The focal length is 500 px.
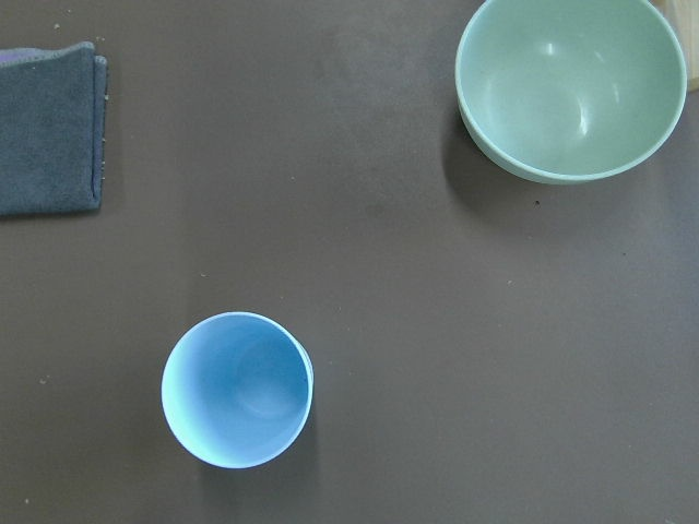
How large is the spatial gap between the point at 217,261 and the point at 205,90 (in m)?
0.13

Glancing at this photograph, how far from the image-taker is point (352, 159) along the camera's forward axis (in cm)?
35.8

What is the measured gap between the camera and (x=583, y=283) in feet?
1.10

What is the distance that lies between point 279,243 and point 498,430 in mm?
190

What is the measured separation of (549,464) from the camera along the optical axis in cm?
31.9

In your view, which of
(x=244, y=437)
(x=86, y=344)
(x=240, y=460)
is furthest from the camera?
(x=86, y=344)

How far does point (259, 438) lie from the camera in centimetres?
29.7

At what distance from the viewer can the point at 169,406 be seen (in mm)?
258

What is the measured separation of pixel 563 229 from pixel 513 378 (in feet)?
0.34

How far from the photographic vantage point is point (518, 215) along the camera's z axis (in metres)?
0.34

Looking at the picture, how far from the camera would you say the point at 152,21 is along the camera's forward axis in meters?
0.38

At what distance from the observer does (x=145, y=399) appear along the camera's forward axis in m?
0.34

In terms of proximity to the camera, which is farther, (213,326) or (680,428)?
(680,428)

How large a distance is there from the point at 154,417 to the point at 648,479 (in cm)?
31.9

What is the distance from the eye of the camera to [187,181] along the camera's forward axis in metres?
0.36

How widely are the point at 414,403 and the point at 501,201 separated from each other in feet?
0.49

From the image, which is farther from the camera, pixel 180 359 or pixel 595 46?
pixel 595 46

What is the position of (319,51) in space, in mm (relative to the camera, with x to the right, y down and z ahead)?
(-23, -154, 372)

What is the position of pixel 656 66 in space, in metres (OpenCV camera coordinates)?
(0.187, -0.119, 0.307)

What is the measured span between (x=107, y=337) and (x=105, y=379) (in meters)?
0.03

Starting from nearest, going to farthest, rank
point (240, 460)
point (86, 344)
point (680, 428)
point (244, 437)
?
point (240, 460)
point (244, 437)
point (680, 428)
point (86, 344)

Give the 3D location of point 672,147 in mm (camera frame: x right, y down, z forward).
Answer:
(221, -77, 346)
